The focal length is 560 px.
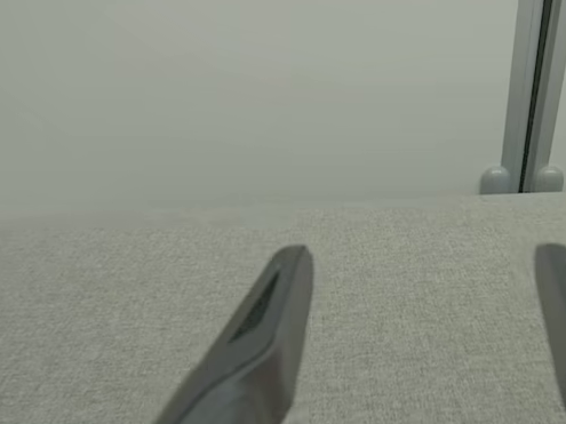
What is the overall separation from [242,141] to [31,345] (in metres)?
0.458

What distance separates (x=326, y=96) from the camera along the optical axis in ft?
2.216

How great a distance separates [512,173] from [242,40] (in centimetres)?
37.1

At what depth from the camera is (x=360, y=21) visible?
62.8 centimetres

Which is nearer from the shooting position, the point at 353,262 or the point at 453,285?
the point at 453,285

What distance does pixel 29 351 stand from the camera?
283 millimetres

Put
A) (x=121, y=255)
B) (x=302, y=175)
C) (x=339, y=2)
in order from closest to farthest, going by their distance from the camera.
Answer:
(x=121, y=255) → (x=339, y=2) → (x=302, y=175)

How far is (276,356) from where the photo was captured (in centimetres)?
8.3

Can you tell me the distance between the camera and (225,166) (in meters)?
0.733

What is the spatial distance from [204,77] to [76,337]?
0.446 m

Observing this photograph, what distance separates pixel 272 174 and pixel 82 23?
0.841 feet

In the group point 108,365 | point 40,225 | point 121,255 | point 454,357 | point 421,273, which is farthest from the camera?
point 40,225

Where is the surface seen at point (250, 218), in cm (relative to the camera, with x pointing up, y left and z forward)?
(-0.5, 1.9, 38.5)

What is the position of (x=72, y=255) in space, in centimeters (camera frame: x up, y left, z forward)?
(-2.6, 11.8, 36.6)

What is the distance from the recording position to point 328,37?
642mm

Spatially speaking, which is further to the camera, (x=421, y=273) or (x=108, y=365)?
(x=421, y=273)

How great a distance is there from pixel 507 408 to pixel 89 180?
649mm

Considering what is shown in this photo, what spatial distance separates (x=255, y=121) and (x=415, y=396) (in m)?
0.522

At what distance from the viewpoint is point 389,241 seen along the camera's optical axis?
0.330 metres

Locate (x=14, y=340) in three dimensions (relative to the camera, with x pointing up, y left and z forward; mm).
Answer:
(-59, 120, 294)

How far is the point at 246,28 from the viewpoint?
0.649 meters

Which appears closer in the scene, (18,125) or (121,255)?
(121,255)

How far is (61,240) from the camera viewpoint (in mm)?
387
